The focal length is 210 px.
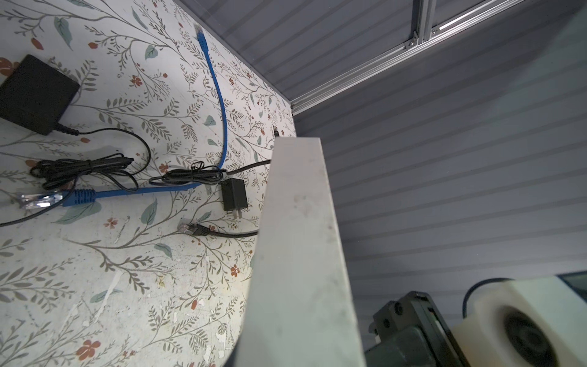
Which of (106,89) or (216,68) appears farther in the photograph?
(216,68)

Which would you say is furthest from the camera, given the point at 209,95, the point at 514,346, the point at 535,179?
the point at 535,179

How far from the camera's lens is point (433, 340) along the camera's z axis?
0.408ft

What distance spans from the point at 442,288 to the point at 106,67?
0.822 m

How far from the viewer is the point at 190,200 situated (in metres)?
0.299

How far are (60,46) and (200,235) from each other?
0.245 meters

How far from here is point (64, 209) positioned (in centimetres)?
18.6

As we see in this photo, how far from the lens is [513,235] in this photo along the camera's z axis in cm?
51.4

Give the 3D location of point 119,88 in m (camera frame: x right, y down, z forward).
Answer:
(-0.214, -0.109, 0.252)

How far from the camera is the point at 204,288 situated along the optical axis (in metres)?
0.284

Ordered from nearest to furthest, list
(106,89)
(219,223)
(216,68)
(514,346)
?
(514,346) < (106,89) < (219,223) < (216,68)

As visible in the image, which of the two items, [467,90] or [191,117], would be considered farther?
[467,90]

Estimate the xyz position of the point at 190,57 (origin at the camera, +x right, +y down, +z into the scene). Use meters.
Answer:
(-0.186, -0.211, 0.370)

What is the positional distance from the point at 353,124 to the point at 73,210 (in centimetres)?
70.9

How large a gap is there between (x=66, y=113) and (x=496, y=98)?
2.804 ft

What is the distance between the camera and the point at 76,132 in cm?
19.5

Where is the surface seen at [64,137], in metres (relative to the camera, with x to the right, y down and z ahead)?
(-0.221, -0.042, 0.198)

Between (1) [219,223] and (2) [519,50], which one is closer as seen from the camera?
(1) [219,223]

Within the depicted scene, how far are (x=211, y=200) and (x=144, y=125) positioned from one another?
0.131 meters

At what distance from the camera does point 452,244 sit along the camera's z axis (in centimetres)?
56.9

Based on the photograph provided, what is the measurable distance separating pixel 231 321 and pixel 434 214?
1.920 ft

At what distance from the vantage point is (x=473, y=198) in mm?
556

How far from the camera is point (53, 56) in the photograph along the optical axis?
206mm
